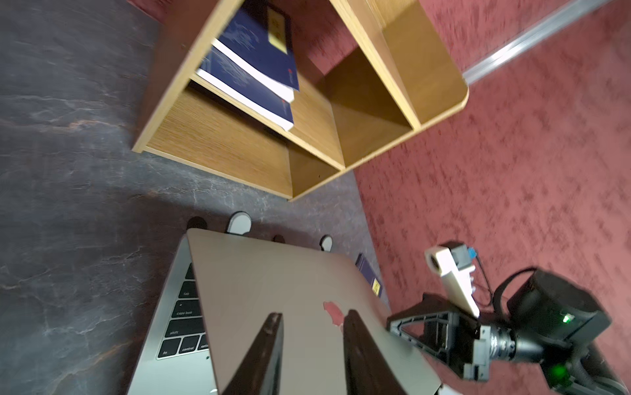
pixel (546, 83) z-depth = 65.1 centimetres
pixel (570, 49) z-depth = 63.0 centimetres
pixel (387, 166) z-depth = 92.4 centimetres
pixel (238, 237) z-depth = 25.7 centimetres
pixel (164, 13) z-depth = 45.2 centimetres
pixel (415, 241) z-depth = 81.2 centimetres
